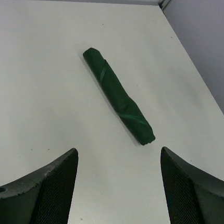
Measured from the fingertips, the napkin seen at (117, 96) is 0.323 m away.
